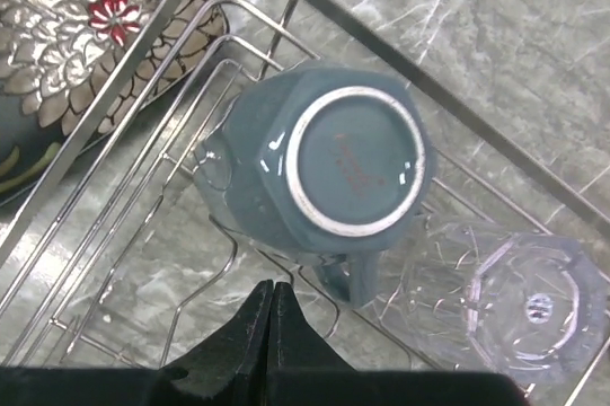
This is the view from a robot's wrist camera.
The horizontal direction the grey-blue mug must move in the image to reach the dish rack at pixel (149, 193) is left.
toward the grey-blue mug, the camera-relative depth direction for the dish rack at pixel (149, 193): closer
